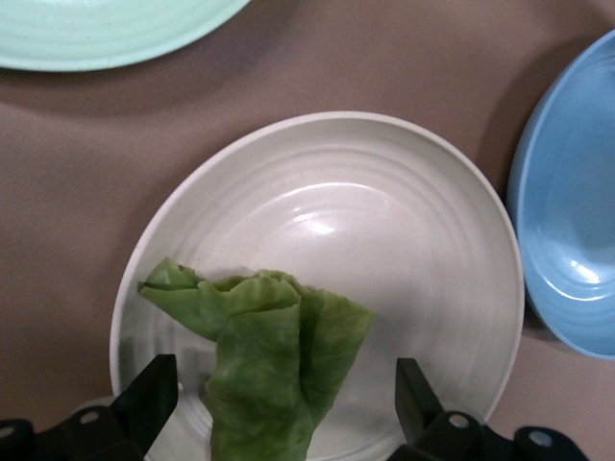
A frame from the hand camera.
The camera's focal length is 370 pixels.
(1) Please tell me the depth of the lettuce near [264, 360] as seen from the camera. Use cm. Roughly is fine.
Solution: Depth: 14 cm.
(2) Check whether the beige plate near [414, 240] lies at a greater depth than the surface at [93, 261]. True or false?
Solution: true
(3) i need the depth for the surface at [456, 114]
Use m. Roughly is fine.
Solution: That's 0.19 m.
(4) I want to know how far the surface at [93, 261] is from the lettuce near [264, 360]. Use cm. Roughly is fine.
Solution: Just about 8 cm.
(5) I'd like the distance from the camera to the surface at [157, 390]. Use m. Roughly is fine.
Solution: Around 0.13 m.
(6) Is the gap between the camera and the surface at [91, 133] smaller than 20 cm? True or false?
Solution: true
